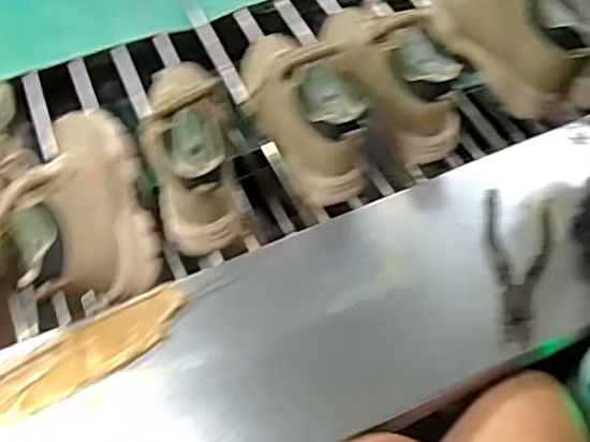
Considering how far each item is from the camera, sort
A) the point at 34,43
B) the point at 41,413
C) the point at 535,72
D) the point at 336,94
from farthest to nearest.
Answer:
the point at 34,43
the point at 535,72
the point at 336,94
the point at 41,413

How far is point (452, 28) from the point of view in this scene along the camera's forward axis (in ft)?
3.049

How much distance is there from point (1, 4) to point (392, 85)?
803 millimetres

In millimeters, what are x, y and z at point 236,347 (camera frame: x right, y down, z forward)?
(-60, 130, 649)

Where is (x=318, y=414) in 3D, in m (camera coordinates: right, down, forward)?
(0.023, 0.192, 0.622)

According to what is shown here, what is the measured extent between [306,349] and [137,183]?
1.035 feet

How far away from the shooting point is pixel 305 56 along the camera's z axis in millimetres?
783

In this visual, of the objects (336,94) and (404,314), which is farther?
(336,94)

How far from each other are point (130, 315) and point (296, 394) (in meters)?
0.202

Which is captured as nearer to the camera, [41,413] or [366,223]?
[41,413]

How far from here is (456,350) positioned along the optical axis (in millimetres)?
665

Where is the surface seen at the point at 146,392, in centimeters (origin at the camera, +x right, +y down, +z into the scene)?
(-14.8, 17.0, 62.4)

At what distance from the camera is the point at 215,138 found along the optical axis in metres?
0.733

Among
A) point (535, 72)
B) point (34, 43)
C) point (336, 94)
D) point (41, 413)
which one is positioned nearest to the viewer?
point (41, 413)

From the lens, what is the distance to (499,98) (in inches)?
34.86

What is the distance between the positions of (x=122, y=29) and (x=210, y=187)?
0.531 meters

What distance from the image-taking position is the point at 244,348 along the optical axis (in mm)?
649

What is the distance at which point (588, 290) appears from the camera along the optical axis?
2.376 ft

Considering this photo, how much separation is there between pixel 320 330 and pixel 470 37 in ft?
1.646

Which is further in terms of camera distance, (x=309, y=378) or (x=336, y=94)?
(x=336, y=94)

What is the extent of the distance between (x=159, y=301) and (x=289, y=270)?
14.9cm

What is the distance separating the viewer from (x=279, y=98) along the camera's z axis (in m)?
0.818

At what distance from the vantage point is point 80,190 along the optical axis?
0.748 meters
